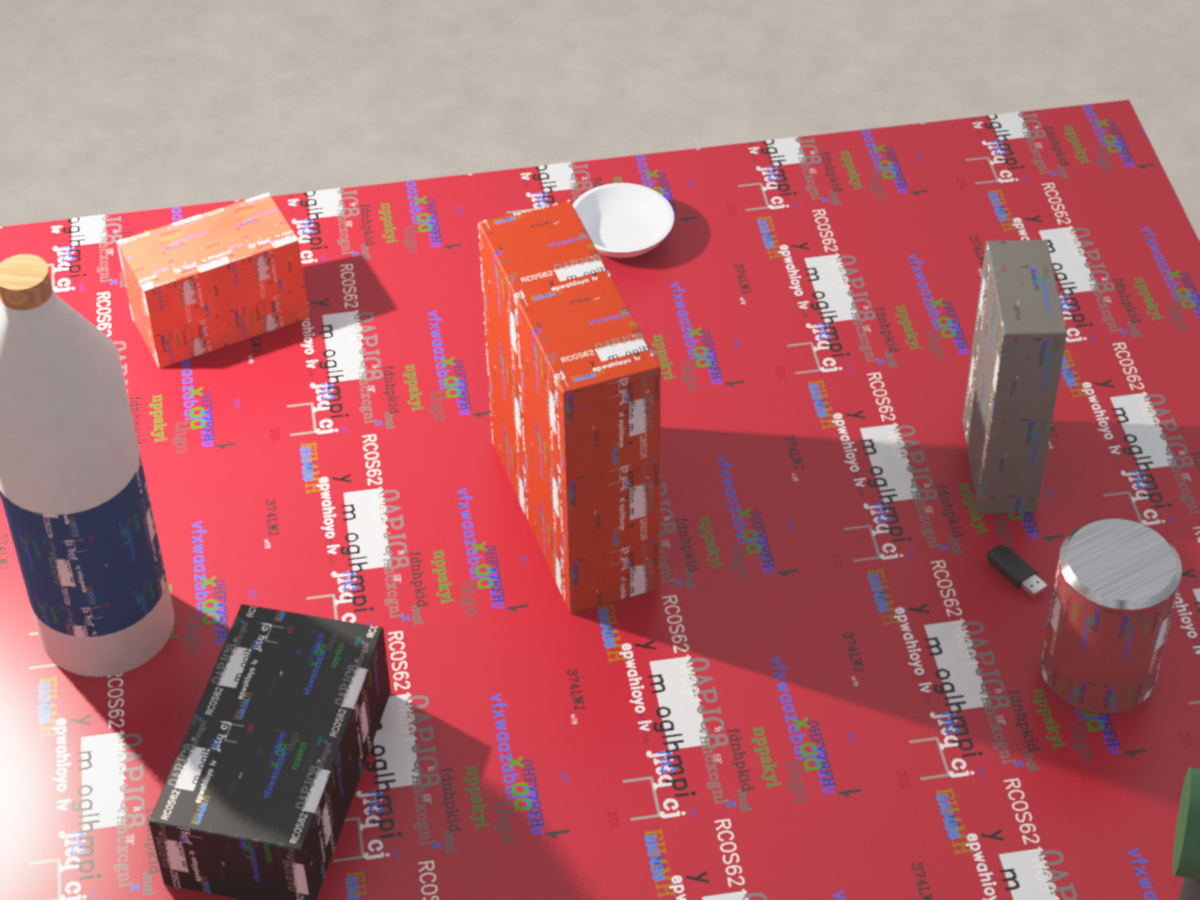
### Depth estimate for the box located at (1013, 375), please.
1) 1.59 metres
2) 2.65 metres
1

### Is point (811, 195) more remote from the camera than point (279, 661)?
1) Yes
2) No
1

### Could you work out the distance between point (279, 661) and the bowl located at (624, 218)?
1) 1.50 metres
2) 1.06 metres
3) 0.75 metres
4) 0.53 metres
4

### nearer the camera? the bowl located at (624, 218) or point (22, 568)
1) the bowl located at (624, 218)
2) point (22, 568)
2

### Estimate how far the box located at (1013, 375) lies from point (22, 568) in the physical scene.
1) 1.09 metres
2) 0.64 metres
2

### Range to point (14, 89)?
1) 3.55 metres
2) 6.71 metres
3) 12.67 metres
1

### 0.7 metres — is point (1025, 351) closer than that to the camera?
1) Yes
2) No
2

